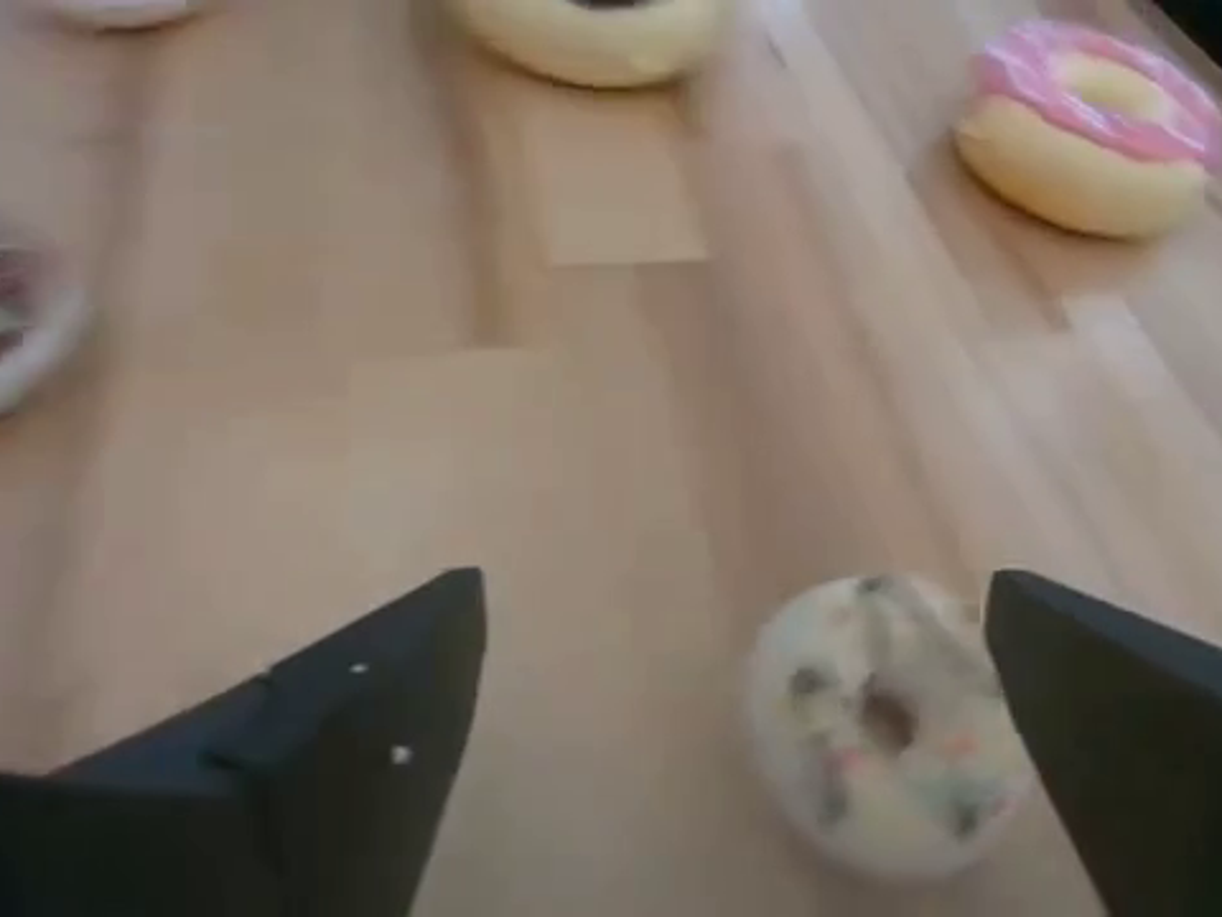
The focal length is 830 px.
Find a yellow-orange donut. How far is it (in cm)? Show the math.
Pixel: (1090, 128)
Edge pixels: (976, 95), (1208, 172)
Apparent size = √((1208 - 976)² + (172 - 95)²) = 244 px
True size ≈ 7.1 cm
Distance = focal length · true size / apparent size = 830 · 7.1 / 244 = 24.2 cm
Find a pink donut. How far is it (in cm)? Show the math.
Pixel: (1017, 72)
Edge pixels: (993, 43), (1221, 139)
Apparent size = √((1221 - 993)² + (139 - 43)²) = 247 px
True size ≈ 7.4 cm
Distance = focal length · true size / apparent size = 830 · 7.4 / 247 = 24.9 cm
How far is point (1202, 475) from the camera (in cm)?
20.2
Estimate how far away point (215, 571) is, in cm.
14.4
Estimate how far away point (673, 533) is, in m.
0.17
